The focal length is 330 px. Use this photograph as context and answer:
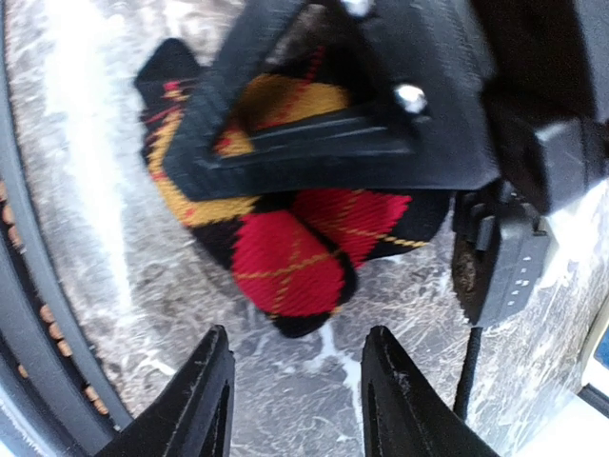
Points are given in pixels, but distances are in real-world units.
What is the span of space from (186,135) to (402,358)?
69 mm

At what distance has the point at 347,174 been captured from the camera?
71 millimetres

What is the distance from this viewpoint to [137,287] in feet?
0.357

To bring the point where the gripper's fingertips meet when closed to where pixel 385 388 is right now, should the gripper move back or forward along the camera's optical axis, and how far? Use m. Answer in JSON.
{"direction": "back", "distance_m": 0.022}

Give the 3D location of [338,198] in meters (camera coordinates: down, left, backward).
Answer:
(-0.010, -0.014, -0.106)

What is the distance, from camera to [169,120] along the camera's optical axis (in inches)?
3.04

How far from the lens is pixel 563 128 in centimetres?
3.6

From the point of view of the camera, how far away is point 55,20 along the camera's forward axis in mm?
73

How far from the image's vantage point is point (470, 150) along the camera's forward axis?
0.057 metres

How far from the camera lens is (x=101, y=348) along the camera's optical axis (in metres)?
0.110

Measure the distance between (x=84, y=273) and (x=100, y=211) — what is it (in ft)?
0.080

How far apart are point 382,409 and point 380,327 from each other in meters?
0.020

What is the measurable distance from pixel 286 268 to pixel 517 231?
69 millimetres

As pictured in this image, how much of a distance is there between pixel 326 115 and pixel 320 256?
4.2cm

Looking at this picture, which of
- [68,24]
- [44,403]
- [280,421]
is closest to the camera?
[68,24]

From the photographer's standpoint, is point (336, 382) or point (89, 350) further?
point (336, 382)

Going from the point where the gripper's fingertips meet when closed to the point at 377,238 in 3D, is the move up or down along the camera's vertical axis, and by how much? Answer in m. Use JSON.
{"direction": "up", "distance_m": 0.027}

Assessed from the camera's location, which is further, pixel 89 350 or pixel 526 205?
pixel 89 350

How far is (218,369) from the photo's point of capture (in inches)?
2.57

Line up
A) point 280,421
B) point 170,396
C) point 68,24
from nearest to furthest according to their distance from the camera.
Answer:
point 170,396
point 68,24
point 280,421

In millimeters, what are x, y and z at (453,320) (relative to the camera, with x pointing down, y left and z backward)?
(54, -94, -173)

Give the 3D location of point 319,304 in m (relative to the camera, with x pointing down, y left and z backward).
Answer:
(0.023, -0.007, -0.097)

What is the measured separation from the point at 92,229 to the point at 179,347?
57mm

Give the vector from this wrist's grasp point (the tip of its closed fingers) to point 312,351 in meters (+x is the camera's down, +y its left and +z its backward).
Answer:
(0.027, -0.007, -0.063)

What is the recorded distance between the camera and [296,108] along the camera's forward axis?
95 mm

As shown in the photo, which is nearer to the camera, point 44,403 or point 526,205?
point 526,205

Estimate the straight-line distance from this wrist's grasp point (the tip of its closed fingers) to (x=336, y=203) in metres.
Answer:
0.048
